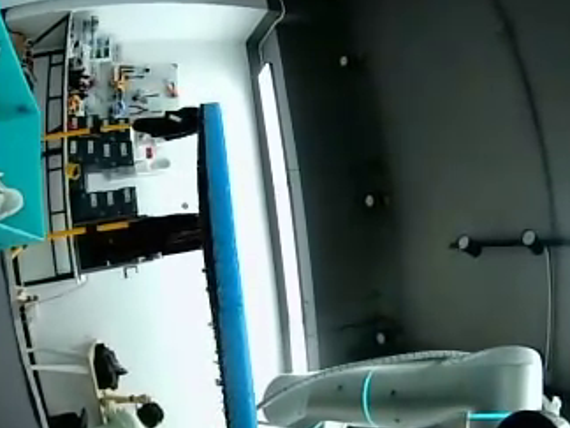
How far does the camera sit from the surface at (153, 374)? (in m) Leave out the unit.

2.88

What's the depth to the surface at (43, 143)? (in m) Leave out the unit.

2.78

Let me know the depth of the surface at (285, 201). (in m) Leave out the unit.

3.26

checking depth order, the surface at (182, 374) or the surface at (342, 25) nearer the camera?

surface at (182, 374)

